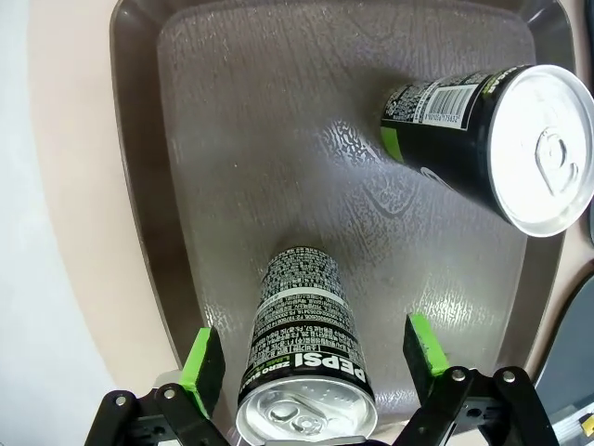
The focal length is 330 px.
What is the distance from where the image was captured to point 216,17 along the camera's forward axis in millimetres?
153

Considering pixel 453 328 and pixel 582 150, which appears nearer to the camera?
pixel 582 150

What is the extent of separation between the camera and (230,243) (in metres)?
0.207

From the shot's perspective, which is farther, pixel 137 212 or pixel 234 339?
pixel 234 339

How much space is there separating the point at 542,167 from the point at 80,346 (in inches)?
13.14

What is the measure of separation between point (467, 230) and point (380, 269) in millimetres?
67

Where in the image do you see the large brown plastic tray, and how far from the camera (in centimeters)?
[233, 139], 18.2 centimeters

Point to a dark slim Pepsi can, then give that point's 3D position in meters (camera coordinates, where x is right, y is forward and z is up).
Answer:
(299, 373), at (-0.001, 0.105, -0.044)

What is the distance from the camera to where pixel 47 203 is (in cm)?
19.0

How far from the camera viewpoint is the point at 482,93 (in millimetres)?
78

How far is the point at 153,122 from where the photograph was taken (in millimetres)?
169

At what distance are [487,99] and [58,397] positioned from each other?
436mm

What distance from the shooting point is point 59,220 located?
7.71 inches

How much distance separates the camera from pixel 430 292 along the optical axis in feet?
0.754

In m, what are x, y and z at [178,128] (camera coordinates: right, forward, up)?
(-0.072, 0.177, 0.064)

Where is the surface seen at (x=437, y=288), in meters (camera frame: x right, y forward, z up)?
(0.097, 0.229, -0.035)

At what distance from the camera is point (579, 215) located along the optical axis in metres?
0.083

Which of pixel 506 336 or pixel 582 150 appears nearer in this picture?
pixel 582 150

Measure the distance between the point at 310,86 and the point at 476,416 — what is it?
172mm
